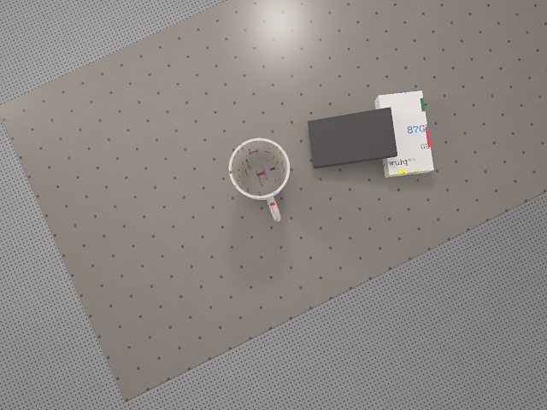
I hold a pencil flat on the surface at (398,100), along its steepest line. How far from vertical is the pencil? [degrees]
90°.

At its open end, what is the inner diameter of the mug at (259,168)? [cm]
7.7 cm.

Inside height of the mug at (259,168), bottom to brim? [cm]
9.3 cm.

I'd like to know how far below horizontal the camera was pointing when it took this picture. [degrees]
85°.

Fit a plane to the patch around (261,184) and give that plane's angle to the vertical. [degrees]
90°.

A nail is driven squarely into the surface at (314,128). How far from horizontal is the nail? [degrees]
78°.

